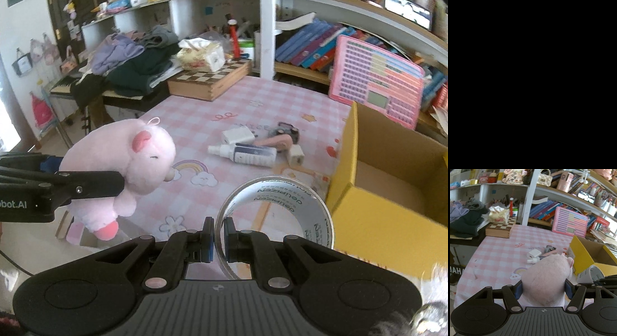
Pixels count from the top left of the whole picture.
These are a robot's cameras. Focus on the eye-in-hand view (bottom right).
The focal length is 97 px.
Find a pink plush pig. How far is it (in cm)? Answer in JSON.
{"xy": [546, 279], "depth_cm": 12.3}
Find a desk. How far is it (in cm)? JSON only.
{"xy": [496, 251], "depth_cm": 40.3}
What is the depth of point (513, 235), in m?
0.545
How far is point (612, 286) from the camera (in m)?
0.141
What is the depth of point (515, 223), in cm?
65.6
